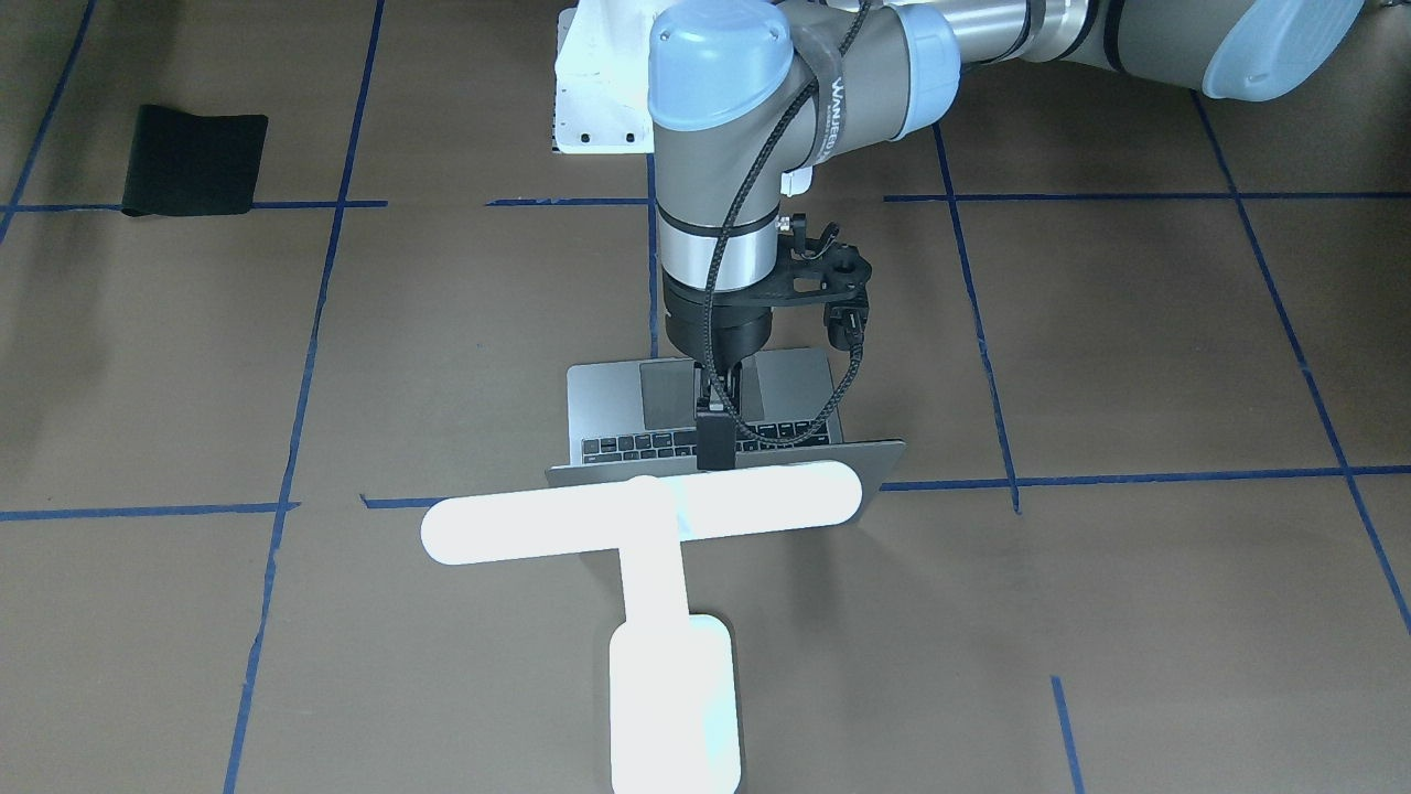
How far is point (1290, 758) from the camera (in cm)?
75.5
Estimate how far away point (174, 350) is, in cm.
88.0
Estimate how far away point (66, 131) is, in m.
1.00
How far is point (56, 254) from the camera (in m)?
0.93
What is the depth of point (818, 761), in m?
0.73
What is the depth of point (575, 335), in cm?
91.3
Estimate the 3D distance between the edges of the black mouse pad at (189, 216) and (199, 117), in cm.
15.3
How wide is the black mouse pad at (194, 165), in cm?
14.5
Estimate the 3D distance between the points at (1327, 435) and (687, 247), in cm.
87.7
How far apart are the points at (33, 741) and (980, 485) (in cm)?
97.7
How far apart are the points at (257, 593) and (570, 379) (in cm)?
38.8
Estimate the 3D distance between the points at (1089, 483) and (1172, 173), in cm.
50.7
